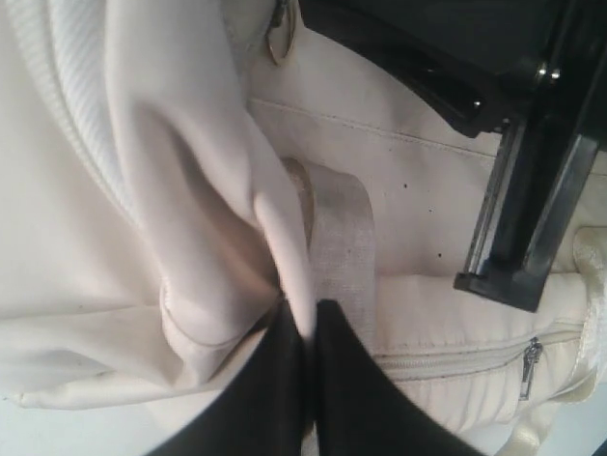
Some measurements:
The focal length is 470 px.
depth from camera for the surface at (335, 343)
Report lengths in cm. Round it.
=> 9
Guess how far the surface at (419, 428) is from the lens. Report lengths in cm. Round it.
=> 7
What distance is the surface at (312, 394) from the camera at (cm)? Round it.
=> 10
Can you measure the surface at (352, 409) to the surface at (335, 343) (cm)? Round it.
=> 2
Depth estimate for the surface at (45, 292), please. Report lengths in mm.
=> 149
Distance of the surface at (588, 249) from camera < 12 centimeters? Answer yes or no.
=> no
